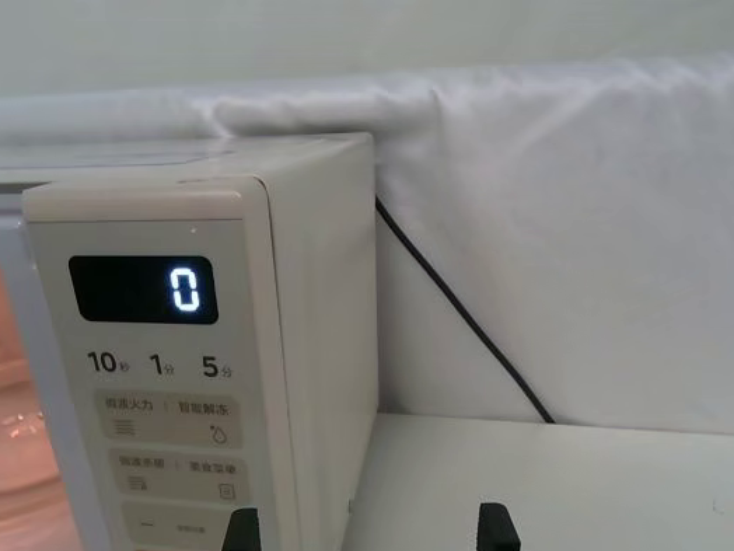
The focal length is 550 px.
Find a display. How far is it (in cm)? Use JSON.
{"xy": [143, 288], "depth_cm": 18.5}
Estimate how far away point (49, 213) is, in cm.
18.0
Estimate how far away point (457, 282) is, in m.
0.461
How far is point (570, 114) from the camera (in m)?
0.389
